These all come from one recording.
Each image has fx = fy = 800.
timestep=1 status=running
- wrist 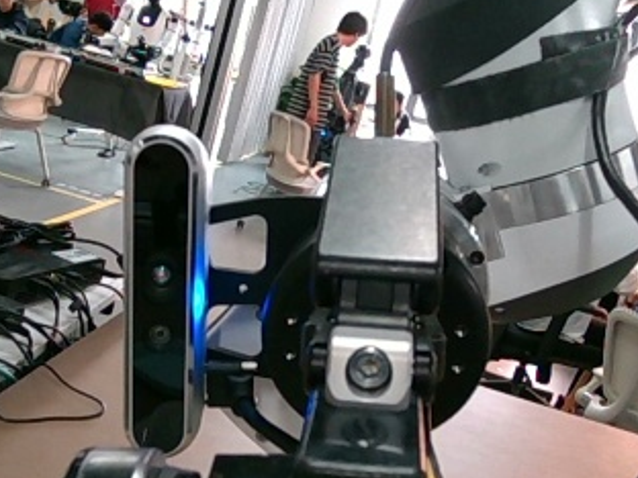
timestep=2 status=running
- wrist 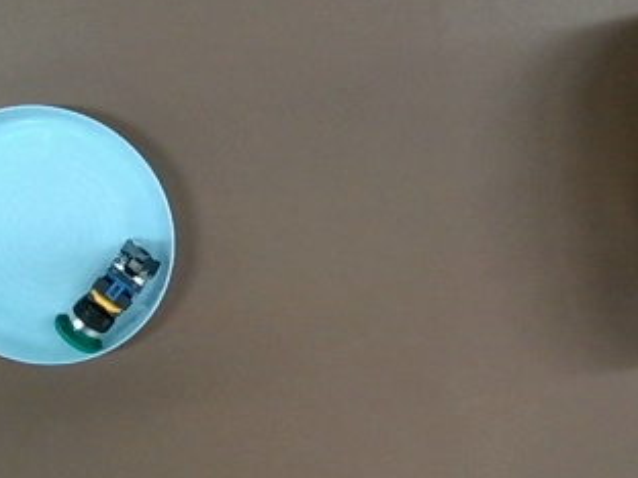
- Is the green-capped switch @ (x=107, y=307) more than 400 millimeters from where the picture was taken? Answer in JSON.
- {"estimate": true}
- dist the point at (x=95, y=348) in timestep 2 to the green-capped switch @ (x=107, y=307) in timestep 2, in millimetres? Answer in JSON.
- {"estimate_mm": 40}
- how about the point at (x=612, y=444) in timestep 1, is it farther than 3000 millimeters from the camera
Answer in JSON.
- {"estimate": false}
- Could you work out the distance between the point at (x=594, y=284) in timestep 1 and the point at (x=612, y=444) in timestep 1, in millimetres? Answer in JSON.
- {"estimate_mm": 1143}
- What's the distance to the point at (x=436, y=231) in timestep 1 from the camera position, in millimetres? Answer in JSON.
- {"estimate_mm": 209}
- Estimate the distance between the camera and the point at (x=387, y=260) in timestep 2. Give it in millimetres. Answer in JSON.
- {"estimate_mm": 578}
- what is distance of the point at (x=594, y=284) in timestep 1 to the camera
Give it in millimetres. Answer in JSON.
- {"estimate_mm": 373}
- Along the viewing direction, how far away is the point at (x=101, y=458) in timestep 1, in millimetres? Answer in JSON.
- {"estimate_mm": 160}
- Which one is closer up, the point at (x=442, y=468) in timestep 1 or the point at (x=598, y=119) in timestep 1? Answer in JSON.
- {"estimate": "point at (x=598, y=119) in timestep 1"}
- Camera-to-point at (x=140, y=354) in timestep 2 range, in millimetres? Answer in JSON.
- {"estimate_mm": 588}
